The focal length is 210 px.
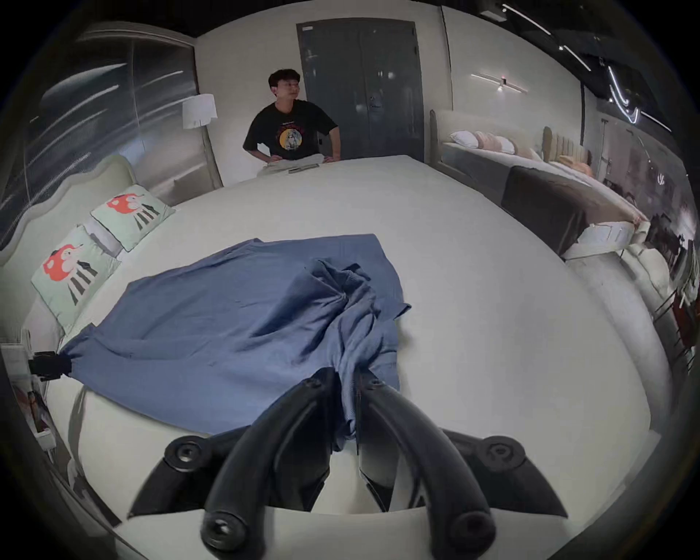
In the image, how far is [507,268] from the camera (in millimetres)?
274

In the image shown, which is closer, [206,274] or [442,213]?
[206,274]

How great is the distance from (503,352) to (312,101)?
2.83m

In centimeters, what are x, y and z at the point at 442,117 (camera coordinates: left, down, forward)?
(-114.3, -202.6, 188.3)

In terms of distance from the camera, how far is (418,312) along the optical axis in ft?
0.77

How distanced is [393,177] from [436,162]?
2.24 metres

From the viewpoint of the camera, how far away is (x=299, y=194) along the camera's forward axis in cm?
62.9

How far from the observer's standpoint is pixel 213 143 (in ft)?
6.17

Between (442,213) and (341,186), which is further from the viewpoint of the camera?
(341,186)

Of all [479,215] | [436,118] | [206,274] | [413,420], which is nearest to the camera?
[413,420]

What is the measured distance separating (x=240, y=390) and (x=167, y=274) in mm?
378

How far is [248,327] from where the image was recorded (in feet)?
0.68

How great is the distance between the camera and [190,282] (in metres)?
0.29

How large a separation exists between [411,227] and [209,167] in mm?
2779

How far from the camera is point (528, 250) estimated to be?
0.30m

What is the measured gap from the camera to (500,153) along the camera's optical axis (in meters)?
1.60

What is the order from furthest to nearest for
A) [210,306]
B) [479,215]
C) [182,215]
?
[182,215] > [479,215] > [210,306]

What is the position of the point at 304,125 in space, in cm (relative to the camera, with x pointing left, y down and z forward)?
(31.7, -108.8, 116.5)

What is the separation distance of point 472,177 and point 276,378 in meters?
2.25

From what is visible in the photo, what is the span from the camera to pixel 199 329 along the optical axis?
0.21 meters

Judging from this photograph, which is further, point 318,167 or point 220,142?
point 220,142

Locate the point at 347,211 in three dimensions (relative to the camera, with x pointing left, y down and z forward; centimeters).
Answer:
(0.6, -16.2, 46.7)

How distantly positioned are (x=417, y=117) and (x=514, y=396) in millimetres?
3026
